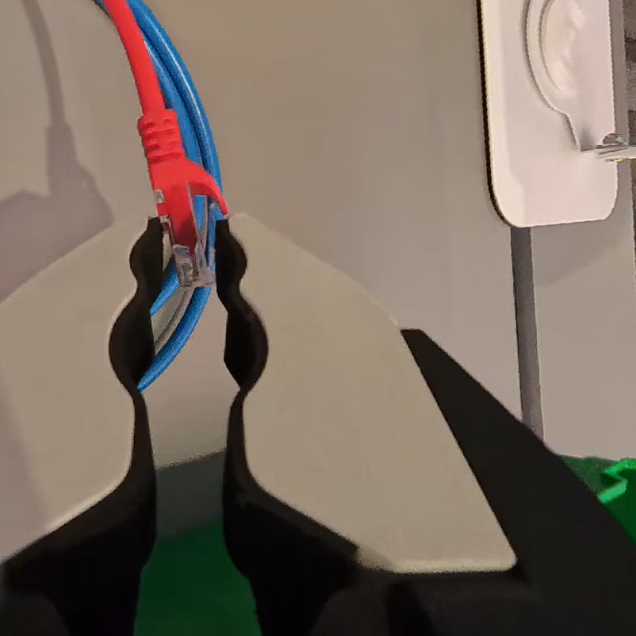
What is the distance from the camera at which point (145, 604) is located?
0.18 m

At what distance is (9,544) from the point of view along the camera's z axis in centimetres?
6.4

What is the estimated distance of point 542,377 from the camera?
444mm

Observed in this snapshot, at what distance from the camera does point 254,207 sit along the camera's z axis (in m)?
0.26

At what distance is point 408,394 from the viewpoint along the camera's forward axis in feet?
0.29

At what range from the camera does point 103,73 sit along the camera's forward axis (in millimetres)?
210

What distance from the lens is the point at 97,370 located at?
8.5cm

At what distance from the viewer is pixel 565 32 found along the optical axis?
427mm

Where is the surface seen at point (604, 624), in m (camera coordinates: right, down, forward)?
(0.025, 0.028, 0.068)

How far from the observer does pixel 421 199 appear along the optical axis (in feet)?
1.14
